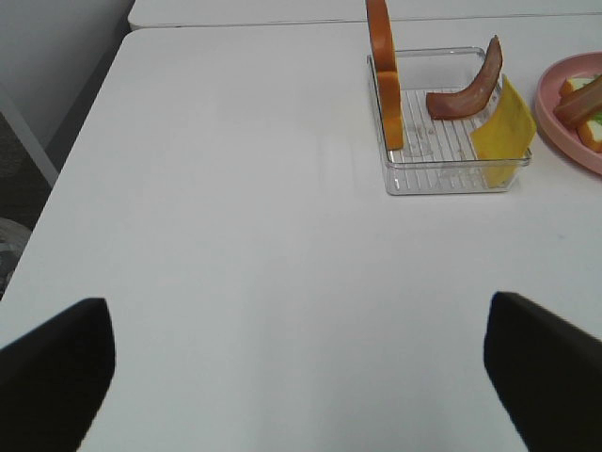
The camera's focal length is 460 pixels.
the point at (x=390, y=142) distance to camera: 50 centimeters
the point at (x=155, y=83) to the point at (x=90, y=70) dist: 15 centimeters
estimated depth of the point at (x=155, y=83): 61 centimeters
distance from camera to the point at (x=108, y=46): 73 centimeters
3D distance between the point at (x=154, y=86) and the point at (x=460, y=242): 42 centimeters
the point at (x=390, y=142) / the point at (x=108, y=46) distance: 49 centimeters
